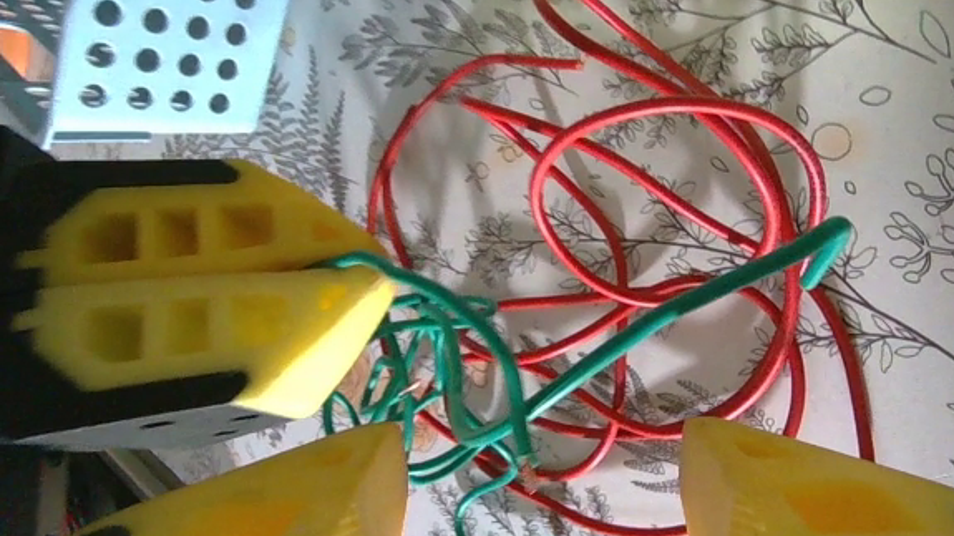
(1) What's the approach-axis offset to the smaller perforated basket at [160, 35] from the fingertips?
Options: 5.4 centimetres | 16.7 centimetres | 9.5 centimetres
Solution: 16.7 centimetres
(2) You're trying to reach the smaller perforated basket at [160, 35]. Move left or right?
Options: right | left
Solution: left
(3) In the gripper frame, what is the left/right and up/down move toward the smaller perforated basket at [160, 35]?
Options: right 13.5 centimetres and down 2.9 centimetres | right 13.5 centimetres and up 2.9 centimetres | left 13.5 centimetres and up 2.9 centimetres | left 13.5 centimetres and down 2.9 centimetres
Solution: left 13.5 centimetres and up 2.9 centimetres
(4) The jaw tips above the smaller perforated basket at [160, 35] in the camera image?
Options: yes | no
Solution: no
